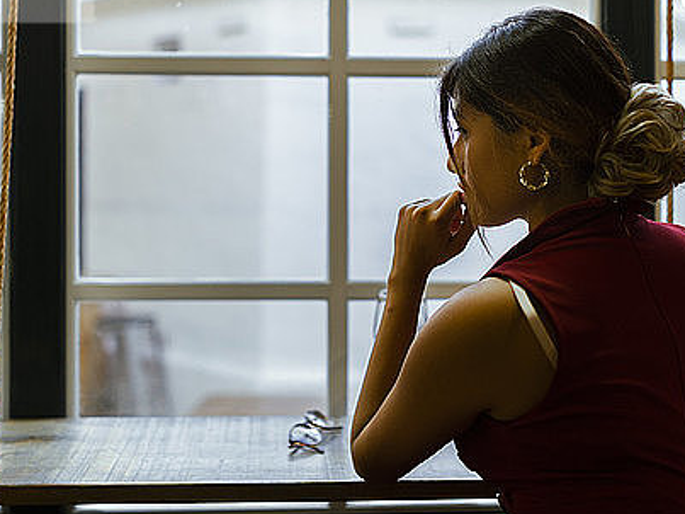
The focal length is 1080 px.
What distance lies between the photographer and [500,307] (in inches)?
49.4

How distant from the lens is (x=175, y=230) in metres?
2.15

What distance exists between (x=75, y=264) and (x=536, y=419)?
1.15 meters

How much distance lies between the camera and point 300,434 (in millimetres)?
1872

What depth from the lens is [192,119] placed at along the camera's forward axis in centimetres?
214

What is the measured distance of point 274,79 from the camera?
2.15m

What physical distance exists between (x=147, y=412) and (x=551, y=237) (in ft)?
3.65

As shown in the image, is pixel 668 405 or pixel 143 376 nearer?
pixel 668 405

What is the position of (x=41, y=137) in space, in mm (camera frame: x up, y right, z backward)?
(229, -574, -2066)

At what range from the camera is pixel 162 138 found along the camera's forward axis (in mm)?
2147

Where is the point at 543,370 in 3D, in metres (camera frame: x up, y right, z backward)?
(-0.13, 0.23, -1.25)

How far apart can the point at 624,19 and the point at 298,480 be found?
3.69 ft

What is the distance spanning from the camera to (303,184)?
217cm

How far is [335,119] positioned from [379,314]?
398 mm

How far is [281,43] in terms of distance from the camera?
2.15m

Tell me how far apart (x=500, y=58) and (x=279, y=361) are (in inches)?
39.7

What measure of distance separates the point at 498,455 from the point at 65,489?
641 mm

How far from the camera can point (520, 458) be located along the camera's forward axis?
1.28m

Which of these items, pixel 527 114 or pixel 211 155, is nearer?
pixel 527 114

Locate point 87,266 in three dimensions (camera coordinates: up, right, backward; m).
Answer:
(-0.02, -0.50, -2.14)
